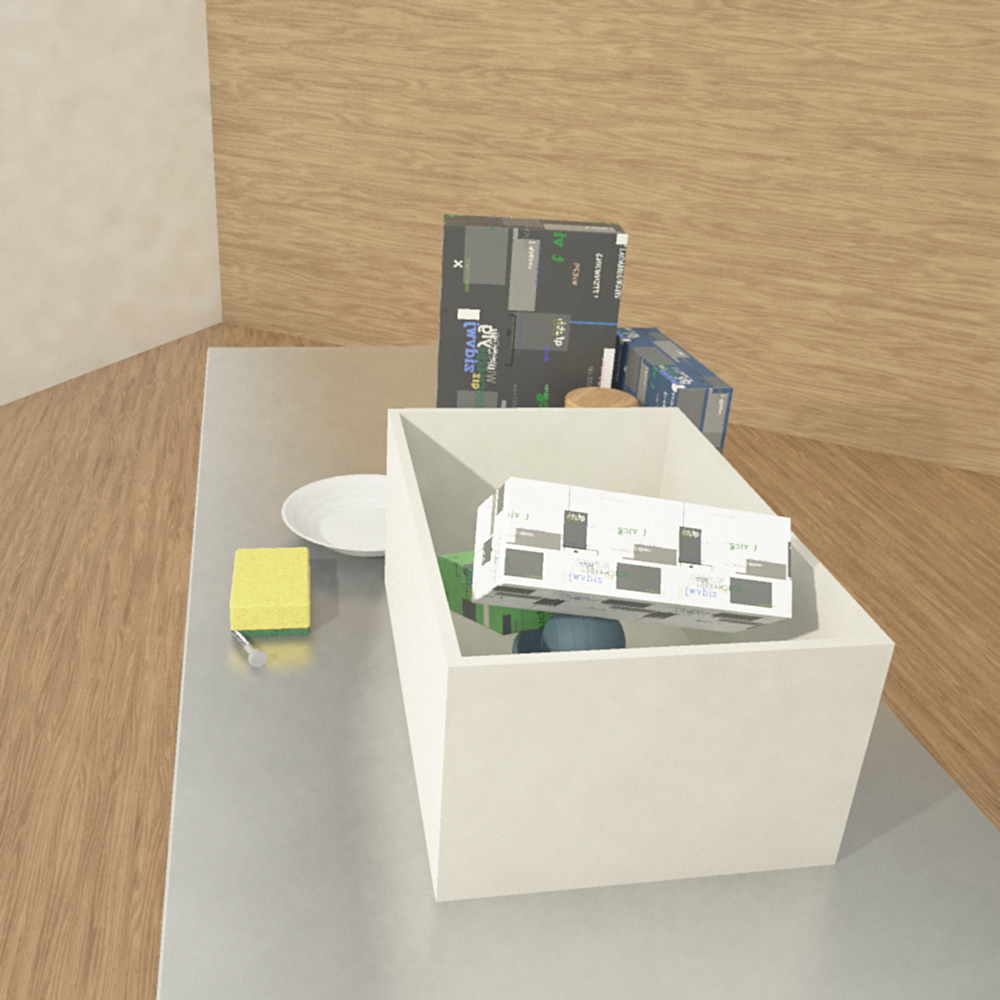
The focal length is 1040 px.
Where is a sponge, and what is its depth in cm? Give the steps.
Position in the image: (271, 592)
Opposite edges: (231, 592), (309, 592)
Apparent size = 309 - 231 = 78 px
Real size ≈ 6.4 cm
Depth = focal length × real size / apparent size = 1040 × 6.4 / 78 = 85.3 cm
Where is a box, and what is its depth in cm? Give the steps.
Position in the image: (631, 558)
Opposite edges: (476, 538), (790, 574)
Apparent size = √((790 - 476)² + (574 - 538)²) = 316 px
Real size ≈ 19.8 cm
Depth = focal length × real size / apparent size = 1040 × 19.8 / 316 = 65.2 cm
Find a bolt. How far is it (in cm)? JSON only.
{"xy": [255, 654], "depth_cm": 81.7}
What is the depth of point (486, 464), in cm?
91.4
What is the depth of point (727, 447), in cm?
338.7
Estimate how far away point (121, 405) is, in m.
3.379
